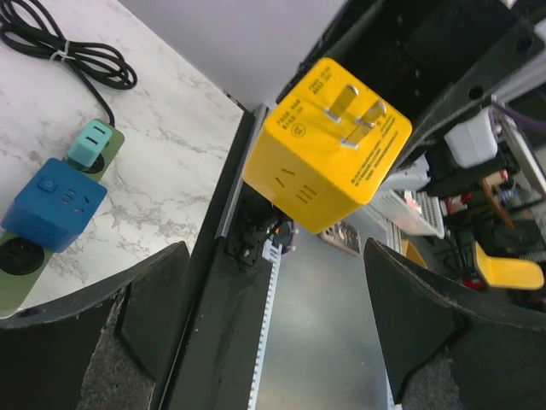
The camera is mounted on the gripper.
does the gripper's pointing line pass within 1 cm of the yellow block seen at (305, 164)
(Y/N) N
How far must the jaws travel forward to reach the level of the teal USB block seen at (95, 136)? 21.3 cm
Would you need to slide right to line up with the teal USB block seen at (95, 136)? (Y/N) N
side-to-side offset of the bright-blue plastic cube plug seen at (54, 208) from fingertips left by 19.8 cm
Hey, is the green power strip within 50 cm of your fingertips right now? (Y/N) Y
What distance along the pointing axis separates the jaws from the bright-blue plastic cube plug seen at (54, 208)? 10.6 cm
